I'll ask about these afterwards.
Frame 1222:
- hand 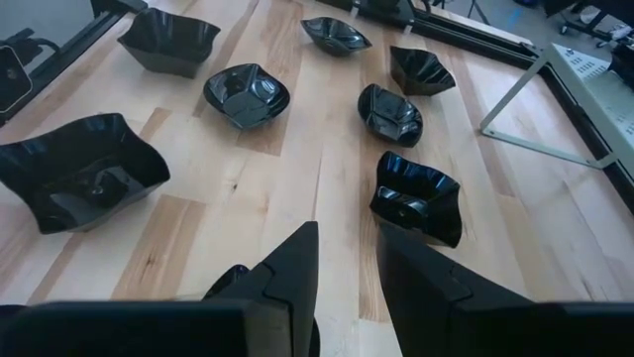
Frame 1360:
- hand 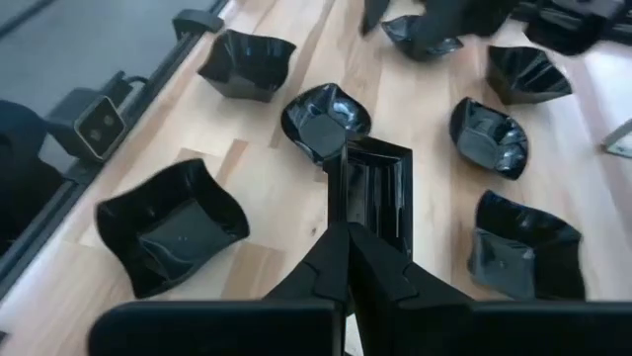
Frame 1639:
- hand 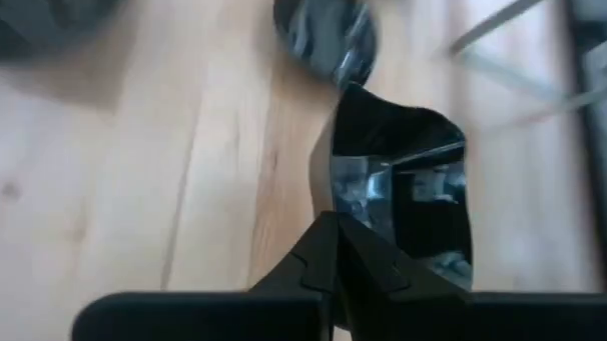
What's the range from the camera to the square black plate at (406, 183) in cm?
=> Close to 13.4 centimeters.
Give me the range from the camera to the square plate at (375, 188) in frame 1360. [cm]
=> Depth: 12.6 centimeters.
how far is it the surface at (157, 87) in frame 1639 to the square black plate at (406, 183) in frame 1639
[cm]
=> I'd say 15.4 centimeters.
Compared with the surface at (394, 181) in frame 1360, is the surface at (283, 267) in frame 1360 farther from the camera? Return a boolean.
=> True
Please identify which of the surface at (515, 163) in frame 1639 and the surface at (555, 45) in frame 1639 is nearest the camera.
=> Going with the surface at (515, 163) in frame 1639.
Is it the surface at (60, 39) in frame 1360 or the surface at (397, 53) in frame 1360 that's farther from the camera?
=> The surface at (60, 39) in frame 1360 is deeper.
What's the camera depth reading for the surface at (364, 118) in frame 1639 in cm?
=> Maybe 12.7 centimeters.
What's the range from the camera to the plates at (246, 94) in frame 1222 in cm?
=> Somewhere near 35.1 centimeters.
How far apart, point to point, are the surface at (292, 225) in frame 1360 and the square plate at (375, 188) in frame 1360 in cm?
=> Close to 16.3 centimeters.
